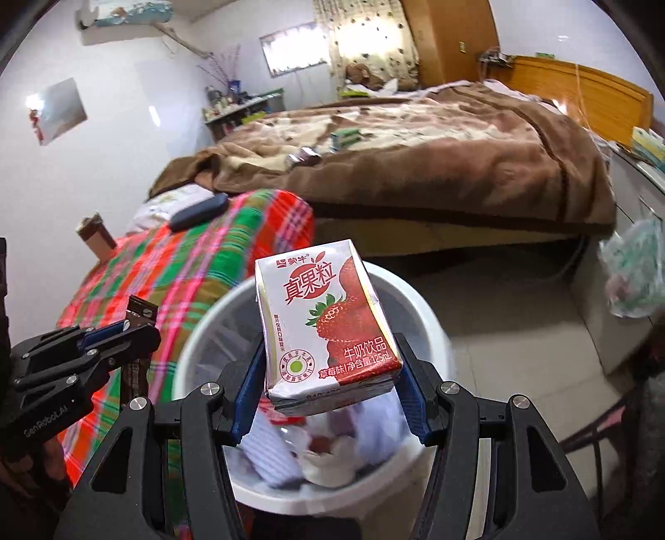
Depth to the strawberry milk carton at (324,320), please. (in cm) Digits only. 10.2
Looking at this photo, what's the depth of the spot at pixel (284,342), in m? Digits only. 0.098
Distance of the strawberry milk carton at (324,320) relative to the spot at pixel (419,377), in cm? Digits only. 4.3
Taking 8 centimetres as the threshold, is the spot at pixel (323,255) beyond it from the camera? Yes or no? yes
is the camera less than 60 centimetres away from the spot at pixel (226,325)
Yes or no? yes
